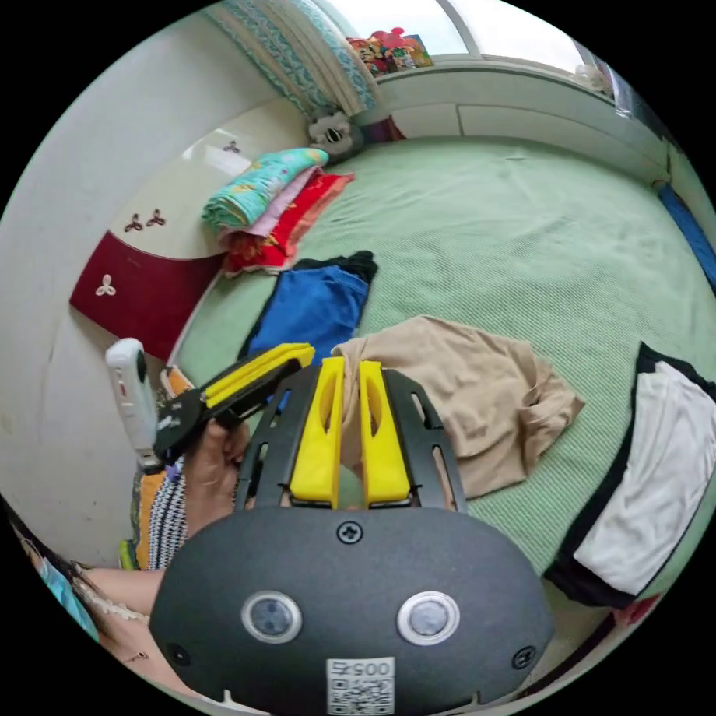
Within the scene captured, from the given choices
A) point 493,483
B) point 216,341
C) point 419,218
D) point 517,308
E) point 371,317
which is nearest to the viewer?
point 493,483

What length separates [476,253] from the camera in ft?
1.473

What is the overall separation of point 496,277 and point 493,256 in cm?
7.1

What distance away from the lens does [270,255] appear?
2.557 feet

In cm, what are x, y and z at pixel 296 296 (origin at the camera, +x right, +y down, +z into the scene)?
(-15.3, -15.2, 51.9)

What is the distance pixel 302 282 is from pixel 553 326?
56.5 centimetres

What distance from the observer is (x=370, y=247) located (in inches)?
23.96

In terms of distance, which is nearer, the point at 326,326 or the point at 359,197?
the point at 326,326

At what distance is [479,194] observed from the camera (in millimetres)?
540

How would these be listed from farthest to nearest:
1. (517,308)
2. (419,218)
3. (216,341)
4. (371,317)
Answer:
(216,341) → (419,218) → (371,317) → (517,308)

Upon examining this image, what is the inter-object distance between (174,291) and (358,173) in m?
1.102

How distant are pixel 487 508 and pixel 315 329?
47.1cm

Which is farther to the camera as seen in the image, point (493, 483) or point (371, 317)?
point (371, 317)

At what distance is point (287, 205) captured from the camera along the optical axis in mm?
795

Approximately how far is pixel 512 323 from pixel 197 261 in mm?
1240

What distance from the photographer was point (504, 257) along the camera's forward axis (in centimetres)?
41.3

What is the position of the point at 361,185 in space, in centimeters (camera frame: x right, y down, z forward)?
(1.6, -81.6, 85.4)

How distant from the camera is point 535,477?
24.2 centimetres

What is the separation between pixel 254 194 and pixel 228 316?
1.668 feet

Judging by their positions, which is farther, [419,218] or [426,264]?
[419,218]

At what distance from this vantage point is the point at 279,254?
78.5cm

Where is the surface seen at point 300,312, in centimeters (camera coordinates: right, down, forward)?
(-13.2, -10.6, 48.9)

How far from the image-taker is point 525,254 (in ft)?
1.293
